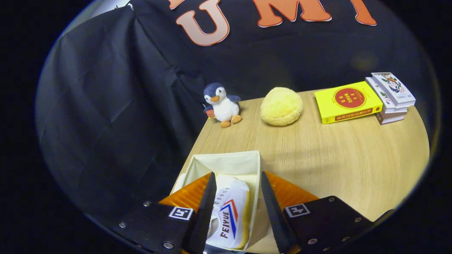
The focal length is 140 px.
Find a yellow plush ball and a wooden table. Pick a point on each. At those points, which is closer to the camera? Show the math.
Yellow plush ball: pixel (281, 106), depth: about 47.2 cm
Wooden table: pixel (342, 159), depth: about 32.0 cm
Comparison: 32.0 < 47.2
Answer: wooden table
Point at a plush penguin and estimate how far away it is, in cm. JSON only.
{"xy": [221, 105], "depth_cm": 61.5}
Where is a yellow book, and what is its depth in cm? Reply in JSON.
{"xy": [347, 101], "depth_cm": 40.9}
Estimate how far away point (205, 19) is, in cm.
55.6
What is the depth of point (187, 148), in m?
1.07
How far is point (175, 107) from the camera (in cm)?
92.8
